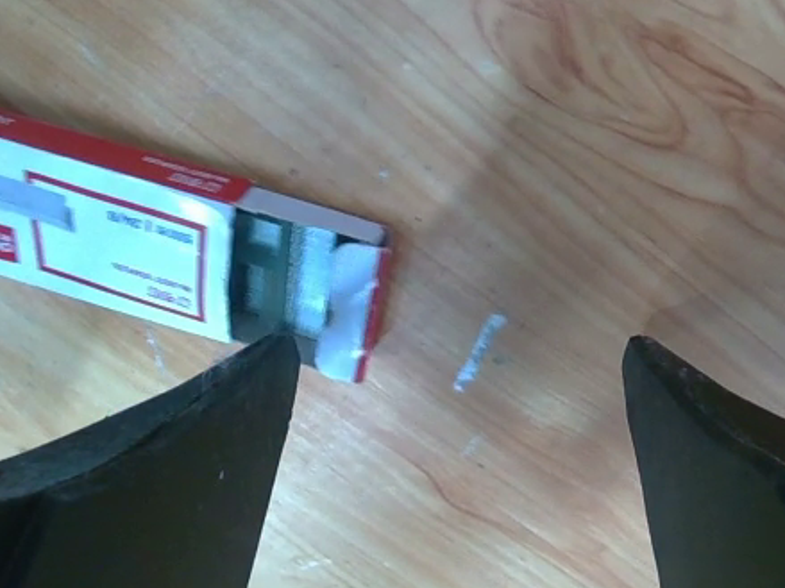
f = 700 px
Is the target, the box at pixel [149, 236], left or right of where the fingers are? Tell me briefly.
Left, as far as I can tell.
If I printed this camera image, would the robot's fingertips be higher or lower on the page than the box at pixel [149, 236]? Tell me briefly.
The robot's fingertips are lower in the camera image.
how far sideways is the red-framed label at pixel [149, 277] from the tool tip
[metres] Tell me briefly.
Roughly 0.070 m left for the red-framed label at pixel [149, 277].
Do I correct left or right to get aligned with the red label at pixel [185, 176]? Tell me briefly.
The red label at pixel [185, 176]? left.
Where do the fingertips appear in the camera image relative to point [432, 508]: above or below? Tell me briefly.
In the camera image, the fingertips are above point [432, 508].
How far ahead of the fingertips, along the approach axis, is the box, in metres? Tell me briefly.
Estimated 0.020 m.
